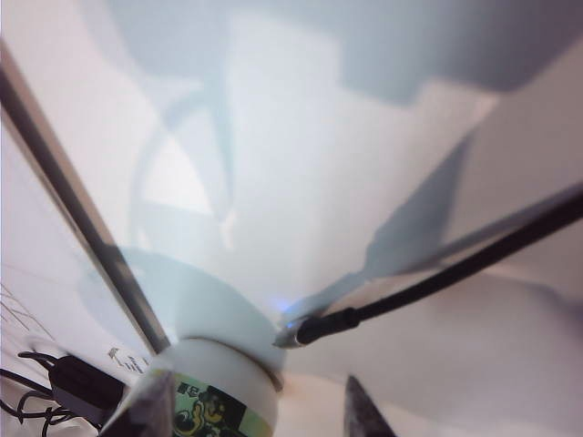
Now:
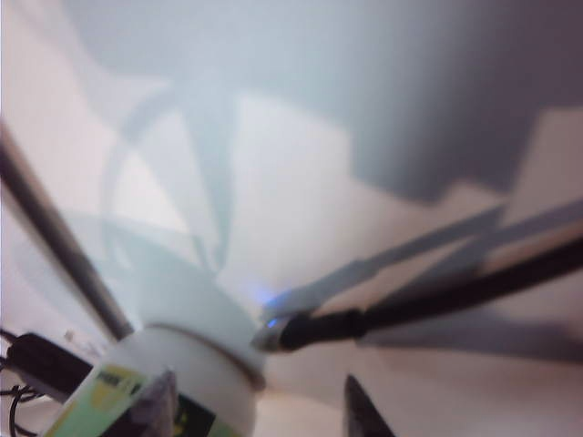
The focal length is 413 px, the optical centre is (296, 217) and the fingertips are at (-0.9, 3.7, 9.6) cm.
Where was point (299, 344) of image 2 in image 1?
[311, 339]
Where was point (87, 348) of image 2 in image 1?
[128, 364]
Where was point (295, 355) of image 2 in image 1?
[309, 347]
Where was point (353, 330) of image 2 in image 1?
[350, 322]
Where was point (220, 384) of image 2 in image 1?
[247, 381]
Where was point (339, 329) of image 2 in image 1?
[339, 322]
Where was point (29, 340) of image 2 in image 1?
[68, 360]
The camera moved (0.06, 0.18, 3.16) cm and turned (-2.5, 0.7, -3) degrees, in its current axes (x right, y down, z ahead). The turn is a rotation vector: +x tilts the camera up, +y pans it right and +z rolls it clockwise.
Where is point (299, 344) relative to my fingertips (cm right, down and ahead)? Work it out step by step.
Same point in image 1: (311, 339)
Lens distortion: small
With the camera's turn undone = (311, 339) rotated by (2.5, -0.7, 3) degrees = (300, 320)
Parallax in y = 320 - 344 = -24 px
Pixels from centre = 320 - 217 = 103 px
Depth = (focal length * move down - pixels from centre * move ahead) / parallax = (413 * 0.18 - 103 * 3.16) / (-24) = (74.34 - 325.48) / (-24) = -251.14 / (-24) = 10.5 cm
Right of the camera = (x - centre x) * depth / focal length = (299 - 296) * 10.5 / 413 = 0.1 cm
Down from the camera = (y - centre y) * depth / focal length = (344 - 217) * 10.5 / 413 = 3.2 cm
From the fingertips = (right, down, depth) - fingertips = (0.1, 3.2, 10.5) - (-0.9, 3.7, 9.6) = (1.0, -0.5, 0.9) cm
Between the fingers? maybe
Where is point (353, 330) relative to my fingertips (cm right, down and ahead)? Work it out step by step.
Same point in image 1: (350, 322)
Lens distortion: small
With the camera's turn undone = (350, 322) rotated by (2.5, -0.7, 3) degrees = (339, 305)
Parallax in y = 305 - 330 = -25 px
Pixels from centre = 305 - 217 = 88 px
Depth = (focal length * move down - pixels from centre * move ahead) / parallax = (413 * 0.18 - 88 * 3.16) / (-25) = (74.34 - 278.08) / (-25) = -203.74 / (-25) = 8.1 cm
Right of the camera = (x - centre x) * depth / focal length = (353 - 296) * 8.1 / 413 = 1.1 cm
Down from the camera = (y - centre y) * depth / focal length = (330 - 217) * 8.1 / 413 = 2.2 cm
From the fingertips = (right, down, depth) - fingertips = (1.1, 2.2, 8.1) - (-0.9, 3.7, 9.6) = (2.0, -1.5, -1.5) cm
Between the fingers? no
